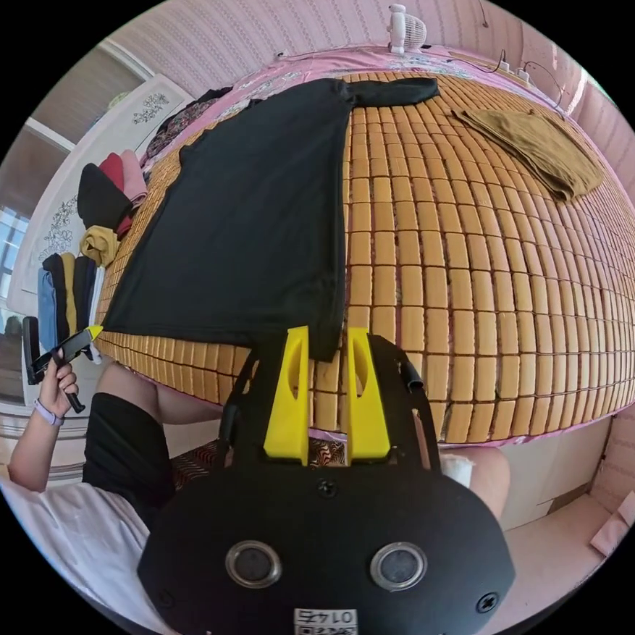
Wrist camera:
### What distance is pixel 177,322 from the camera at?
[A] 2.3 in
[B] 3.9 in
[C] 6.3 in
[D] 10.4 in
[D] 10.4 in

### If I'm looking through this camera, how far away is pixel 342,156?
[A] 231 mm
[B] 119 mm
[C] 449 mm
[A] 231 mm

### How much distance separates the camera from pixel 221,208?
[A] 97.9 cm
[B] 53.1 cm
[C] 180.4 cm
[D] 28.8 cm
[D] 28.8 cm

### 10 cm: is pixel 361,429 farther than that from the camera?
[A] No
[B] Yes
[A] No

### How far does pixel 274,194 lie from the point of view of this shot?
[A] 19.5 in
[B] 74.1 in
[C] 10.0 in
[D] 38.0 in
[C] 10.0 in

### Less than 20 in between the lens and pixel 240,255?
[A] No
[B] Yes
[B] Yes

